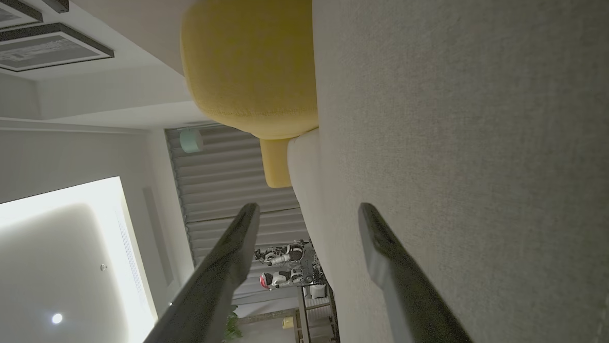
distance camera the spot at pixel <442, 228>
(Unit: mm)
144mm
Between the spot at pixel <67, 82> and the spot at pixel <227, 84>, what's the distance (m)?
1.981m
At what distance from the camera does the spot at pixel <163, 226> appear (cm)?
383.2cm
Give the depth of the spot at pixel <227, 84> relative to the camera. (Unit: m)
0.608m
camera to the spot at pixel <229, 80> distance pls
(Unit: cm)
60.7cm
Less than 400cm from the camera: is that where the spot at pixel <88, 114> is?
yes
